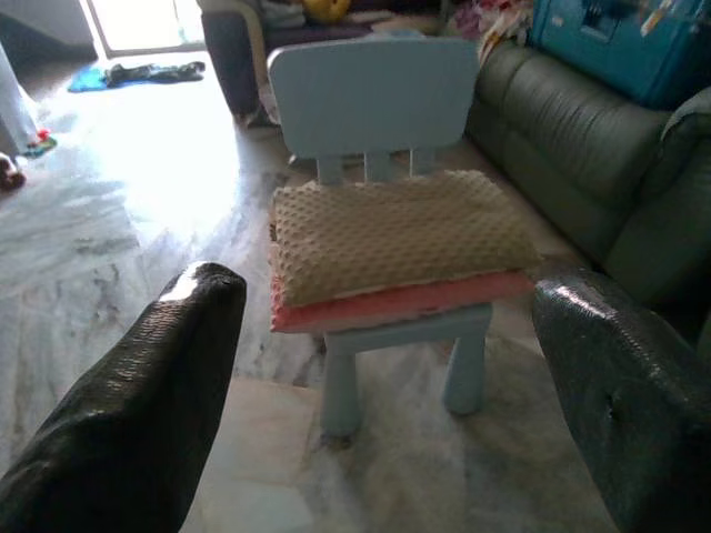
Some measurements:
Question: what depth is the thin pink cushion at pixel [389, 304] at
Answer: roughly 70.7 centimetres

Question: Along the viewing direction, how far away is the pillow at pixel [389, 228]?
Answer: roughly 75.5 centimetres

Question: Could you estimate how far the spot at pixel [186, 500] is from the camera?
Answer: roughly 7.4 centimetres

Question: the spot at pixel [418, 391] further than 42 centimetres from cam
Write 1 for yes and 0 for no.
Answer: 1

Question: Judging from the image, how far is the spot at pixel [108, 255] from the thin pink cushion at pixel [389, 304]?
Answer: roughly 102.2 centimetres

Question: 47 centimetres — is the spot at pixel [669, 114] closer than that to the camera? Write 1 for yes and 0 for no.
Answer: 0

